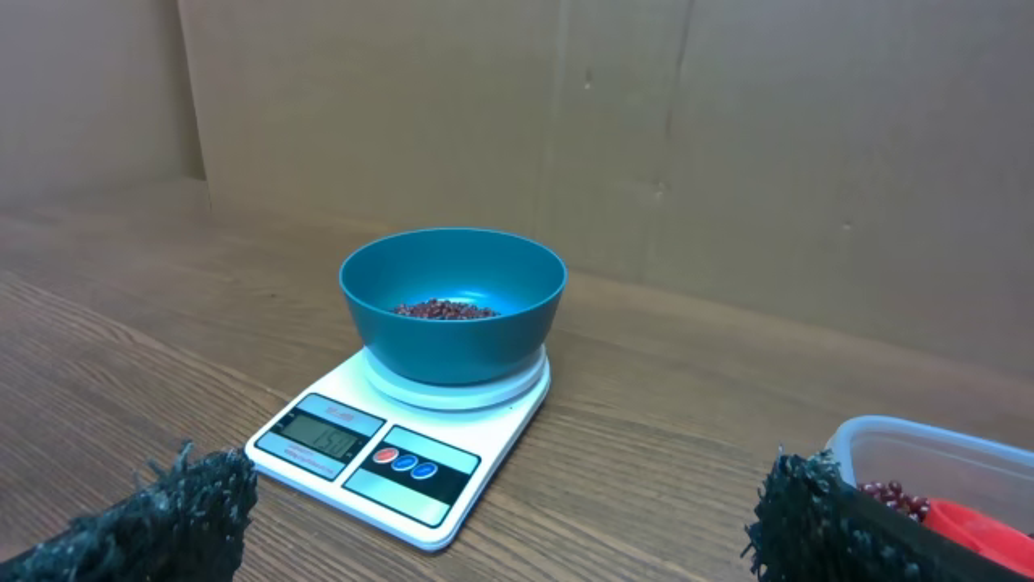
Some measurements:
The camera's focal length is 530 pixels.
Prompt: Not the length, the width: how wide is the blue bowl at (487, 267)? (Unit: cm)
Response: 13.6 centimetres.

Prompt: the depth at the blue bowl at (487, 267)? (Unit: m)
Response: 0.467 metres.

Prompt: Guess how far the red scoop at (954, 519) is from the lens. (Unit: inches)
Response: 10.6 inches.

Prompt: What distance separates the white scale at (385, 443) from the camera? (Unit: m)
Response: 0.338 metres.

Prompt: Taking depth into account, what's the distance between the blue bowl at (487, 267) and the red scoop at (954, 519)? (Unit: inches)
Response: 13.7 inches.

